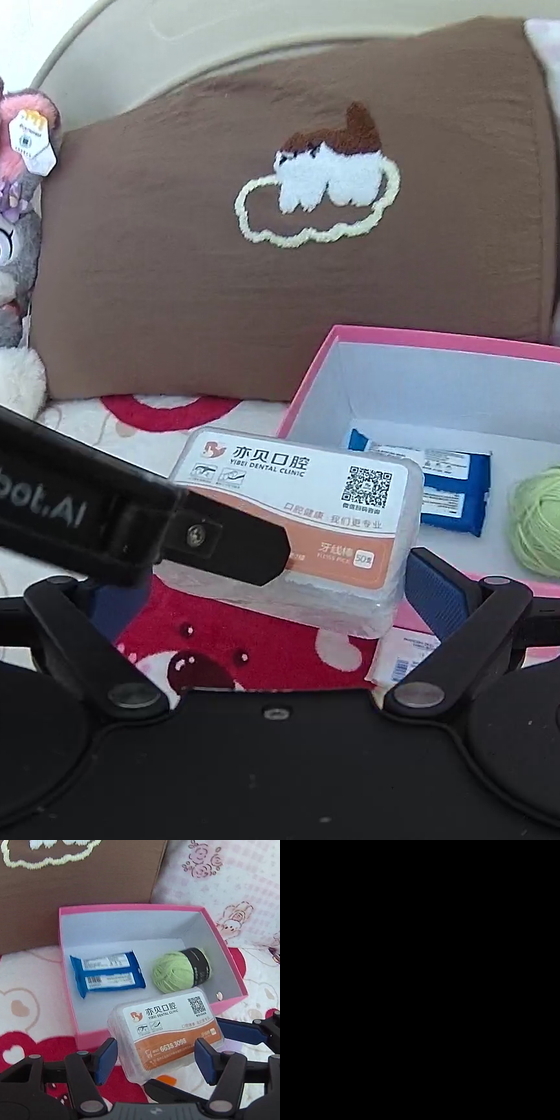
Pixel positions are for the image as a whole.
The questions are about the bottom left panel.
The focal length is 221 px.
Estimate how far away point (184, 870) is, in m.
0.37
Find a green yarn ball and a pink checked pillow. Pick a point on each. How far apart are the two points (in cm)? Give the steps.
Green yarn ball: at (181, 970), depth ≈ 38.3 cm
Pink checked pillow: at (250, 875), depth ≈ 39.2 cm
Offset in the image plane ≈ 26.6 cm
Depth offset = 39.2 − 38.3 = 0.9 cm
Distance = √(offset in the image plane² + depth offset²) = √(26.6² + 0.9²) = 26.6 cm
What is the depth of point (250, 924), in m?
0.52
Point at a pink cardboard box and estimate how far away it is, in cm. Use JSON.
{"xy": [229, 963], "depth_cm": 39.3}
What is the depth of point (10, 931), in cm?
30.4
